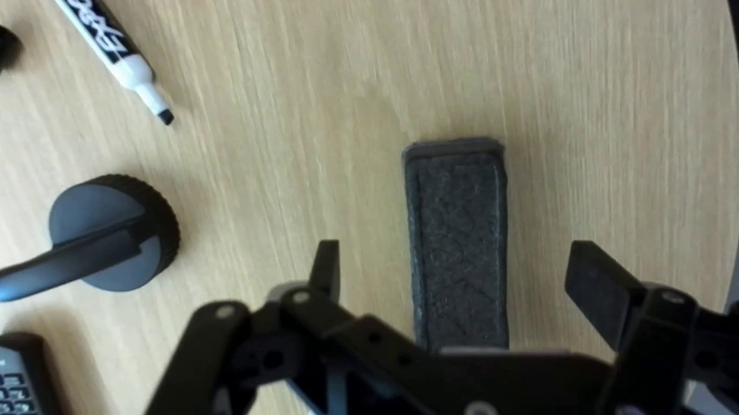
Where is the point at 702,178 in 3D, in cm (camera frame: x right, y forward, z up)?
(16.8, 21.5, 1.5)

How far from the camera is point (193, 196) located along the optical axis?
0.249 meters

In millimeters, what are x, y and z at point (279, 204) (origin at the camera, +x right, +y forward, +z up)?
(-54, 244, 3)

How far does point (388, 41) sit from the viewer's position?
0.691 ft

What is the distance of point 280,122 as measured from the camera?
0.229m

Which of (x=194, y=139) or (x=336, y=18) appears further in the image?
(x=194, y=139)

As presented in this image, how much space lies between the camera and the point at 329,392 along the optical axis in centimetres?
9.9

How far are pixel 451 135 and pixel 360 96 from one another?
5.2cm

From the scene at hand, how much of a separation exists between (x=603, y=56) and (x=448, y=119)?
0.253ft

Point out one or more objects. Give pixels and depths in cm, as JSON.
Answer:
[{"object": "duster", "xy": [461, 248], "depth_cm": 20.9}]

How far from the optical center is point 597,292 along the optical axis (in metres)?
0.138

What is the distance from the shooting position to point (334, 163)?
23.3 centimetres

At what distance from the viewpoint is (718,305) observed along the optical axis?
23.5 centimetres

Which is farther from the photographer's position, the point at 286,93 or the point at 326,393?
the point at 286,93

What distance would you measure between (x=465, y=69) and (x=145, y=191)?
0.189 metres

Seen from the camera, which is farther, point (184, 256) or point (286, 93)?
point (184, 256)

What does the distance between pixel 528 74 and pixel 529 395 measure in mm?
168

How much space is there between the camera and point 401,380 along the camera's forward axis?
7.9 centimetres
